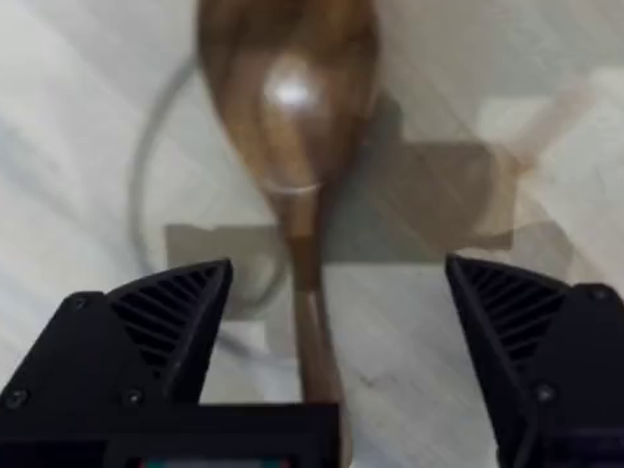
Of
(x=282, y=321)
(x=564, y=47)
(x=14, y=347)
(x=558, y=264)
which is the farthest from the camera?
(x=14, y=347)

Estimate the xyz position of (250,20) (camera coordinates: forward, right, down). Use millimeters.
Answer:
(173, -22, -78)

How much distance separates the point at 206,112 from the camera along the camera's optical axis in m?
0.203

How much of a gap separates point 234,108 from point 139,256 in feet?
0.302

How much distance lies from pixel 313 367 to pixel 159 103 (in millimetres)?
144

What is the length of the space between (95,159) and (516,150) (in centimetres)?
18.3

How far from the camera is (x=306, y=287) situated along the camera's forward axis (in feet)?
0.733

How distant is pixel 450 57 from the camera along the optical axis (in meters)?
0.186

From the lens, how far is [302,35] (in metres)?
0.172

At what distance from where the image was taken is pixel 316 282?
22.2 cm

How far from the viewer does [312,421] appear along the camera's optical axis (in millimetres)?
106

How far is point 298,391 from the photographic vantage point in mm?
255

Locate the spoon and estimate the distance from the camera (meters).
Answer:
(289,91), 0.180 meters

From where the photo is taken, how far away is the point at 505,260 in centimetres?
21.5

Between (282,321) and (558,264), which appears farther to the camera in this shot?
(282,321)

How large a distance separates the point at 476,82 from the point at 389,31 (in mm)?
40

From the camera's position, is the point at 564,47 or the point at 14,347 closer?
the point at 564,47

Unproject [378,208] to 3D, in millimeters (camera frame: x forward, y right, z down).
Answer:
(212, 30, -11)
